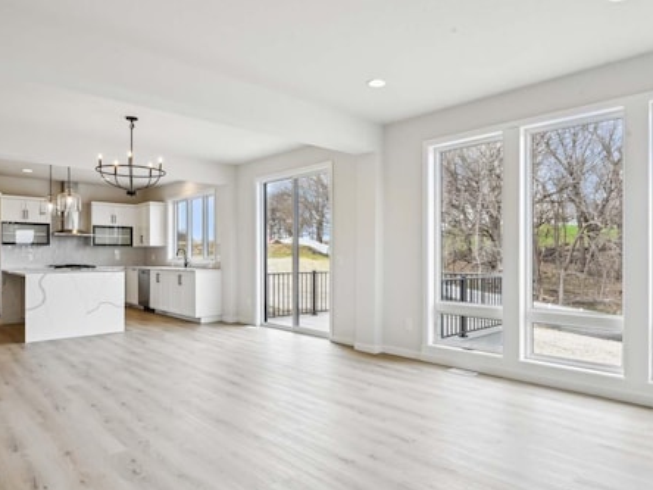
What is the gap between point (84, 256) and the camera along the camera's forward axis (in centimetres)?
1015

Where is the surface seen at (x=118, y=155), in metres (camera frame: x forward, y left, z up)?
(6.61, 2.92, 1.26)

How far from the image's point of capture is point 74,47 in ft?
10.4

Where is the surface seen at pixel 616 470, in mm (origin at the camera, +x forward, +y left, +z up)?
(2409, -1556, -1205)

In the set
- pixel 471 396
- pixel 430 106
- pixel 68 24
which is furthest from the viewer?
pixel 430 106

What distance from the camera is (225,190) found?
813 centimetres

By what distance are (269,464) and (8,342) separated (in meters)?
5.28

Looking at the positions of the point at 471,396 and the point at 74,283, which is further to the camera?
the point at 74,283

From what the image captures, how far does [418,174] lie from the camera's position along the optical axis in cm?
512

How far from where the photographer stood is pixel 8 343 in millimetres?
6041

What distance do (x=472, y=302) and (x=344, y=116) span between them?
240 cm

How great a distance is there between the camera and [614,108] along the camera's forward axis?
12.0 ft

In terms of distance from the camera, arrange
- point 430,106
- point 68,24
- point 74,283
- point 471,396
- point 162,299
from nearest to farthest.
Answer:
point 68,24 < point 471,396 < point 430,106 < point 74,283 < point 162,299

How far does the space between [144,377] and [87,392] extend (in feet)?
1.84

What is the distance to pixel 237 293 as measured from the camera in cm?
792

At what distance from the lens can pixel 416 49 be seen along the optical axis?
11.3ft

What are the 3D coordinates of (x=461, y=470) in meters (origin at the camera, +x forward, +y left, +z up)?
(2.43, -0.72, -1.21)

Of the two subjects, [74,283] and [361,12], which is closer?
[361,12]

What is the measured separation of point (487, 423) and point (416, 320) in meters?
2.05

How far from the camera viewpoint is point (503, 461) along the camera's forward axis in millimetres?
2537

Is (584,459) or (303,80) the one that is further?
(303,80)

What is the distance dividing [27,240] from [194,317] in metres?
3.97

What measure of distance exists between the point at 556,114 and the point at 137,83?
11.3 feet
